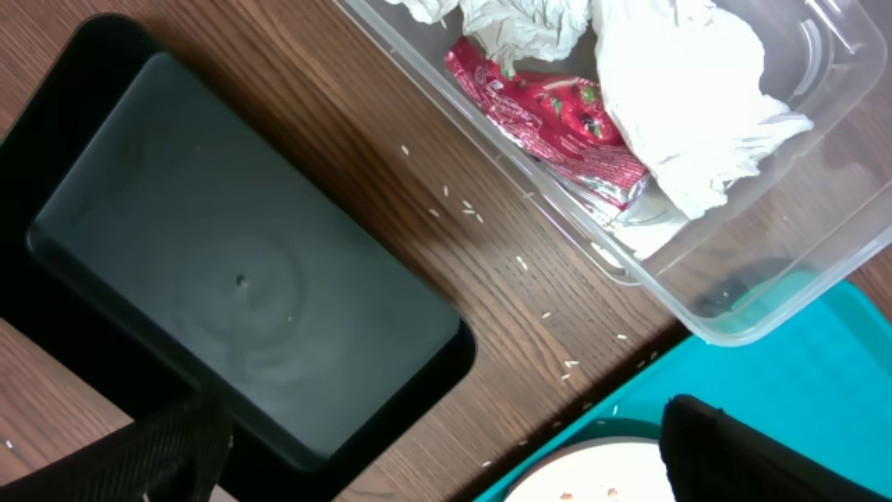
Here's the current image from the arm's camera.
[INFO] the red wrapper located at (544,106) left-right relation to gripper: right
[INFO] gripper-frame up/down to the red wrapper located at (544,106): up: 3.7 centimetres
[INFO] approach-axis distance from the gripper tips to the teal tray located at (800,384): 15.3 centimetres
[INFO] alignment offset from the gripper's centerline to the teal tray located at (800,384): right: 23.0 centimetres, down: 13.3 centimetres
